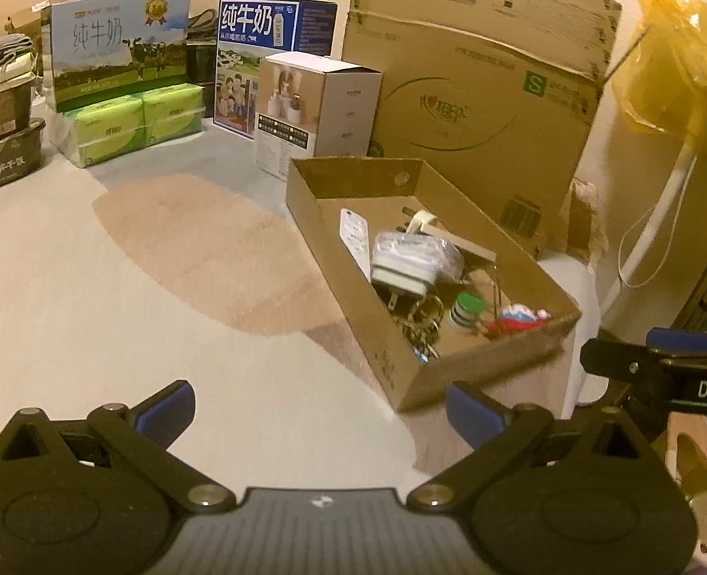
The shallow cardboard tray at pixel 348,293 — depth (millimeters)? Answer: roughly 358 mm
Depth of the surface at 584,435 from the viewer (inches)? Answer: roughly 2.9 in
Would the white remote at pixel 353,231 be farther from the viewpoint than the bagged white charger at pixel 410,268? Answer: yes
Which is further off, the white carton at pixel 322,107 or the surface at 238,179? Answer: the surface at 238,179
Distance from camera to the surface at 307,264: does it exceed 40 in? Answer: no
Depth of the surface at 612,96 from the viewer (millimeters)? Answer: roughly 775 mm
